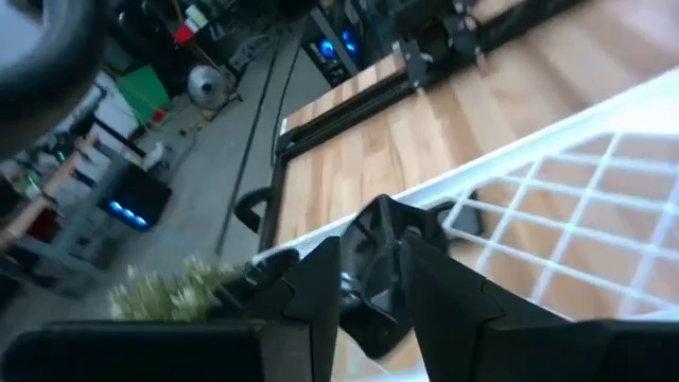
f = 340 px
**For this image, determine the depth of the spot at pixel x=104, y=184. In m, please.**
The camera is 3.269 m from the spot at pixel x=104, y=184.

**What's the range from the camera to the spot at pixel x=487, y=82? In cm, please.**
Roughly 53.2 cm.

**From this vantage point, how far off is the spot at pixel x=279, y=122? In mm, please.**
Roughly 3164 mm from the viewpoint.

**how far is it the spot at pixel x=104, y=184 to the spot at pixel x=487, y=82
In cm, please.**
Close to 371.2 cm.

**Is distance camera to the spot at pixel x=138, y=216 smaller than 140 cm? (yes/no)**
No

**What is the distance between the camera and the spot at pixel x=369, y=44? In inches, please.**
Roughly 95.2 in from the viewpoint.

